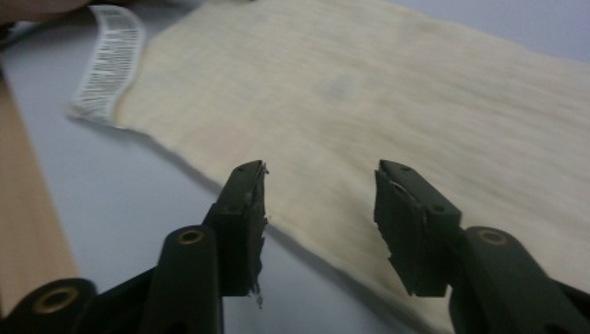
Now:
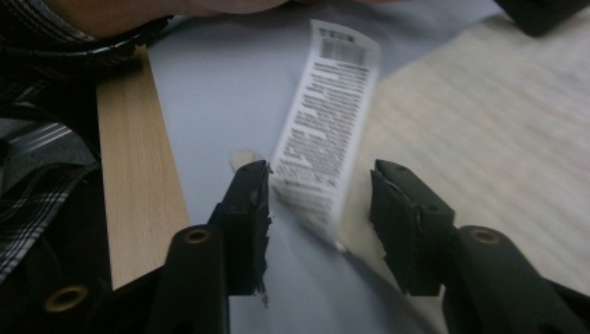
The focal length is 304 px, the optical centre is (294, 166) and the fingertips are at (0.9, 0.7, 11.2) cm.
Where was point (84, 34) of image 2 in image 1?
out of view
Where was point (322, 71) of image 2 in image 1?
[110, 38]
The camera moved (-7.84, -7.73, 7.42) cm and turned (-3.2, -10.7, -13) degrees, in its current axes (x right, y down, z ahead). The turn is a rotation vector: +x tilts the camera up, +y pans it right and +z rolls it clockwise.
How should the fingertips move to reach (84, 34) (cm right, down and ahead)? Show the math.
Match in image 1: out of view, so can't triangulate
Depth by eye: about 16.9 cm
Right of the camera: about -11.8 cm
Down from the camera: about -7.5 cm
From the fingertips = (right, down, depth) - fingertips = (-11.8, -7.5, 16.9) - (0.9, 0.7, 11.2) = (-12.7, -8.2, 5.7) cm
If I closed now, would that point be between the fingertips? no
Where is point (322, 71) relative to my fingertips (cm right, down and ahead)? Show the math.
Match in image 1: (110, 38)
Lens distortion: small
Without the rotation = (110, 38) rotated by (3.2, 10.7, 13) degrees = (209, -1)
Parallax in x = 209 - 322 = -113 px
Pixels from centre = 209 - 294 = -85 px
Depth = (focal length * move right - pixels from centre * move ahead) / parallax = (304 * (-7.84) - (-85) * 7.42) / (-113) = (-2383.36 - (-630.7)) / (-113) = -1752.66 / (-113) = 15.5 cm
Right of the camera = (x - centre x) * depth / focal length = (322 - 294) * 15.5 / 304 = 1.4 cm
Down from the camera = (y - centre y) * depth / focal length = (71 - 166) * 15.5 / 304 = -4.8 cm
From the fingertips = (right, down, depth) - fingertips = (1.4, -4.8, 15.5) - (0.9, 0.7, 11.2) = (0.5, -5.5, 4.3) cm
If I closed now, would that point be between the fingertips? no
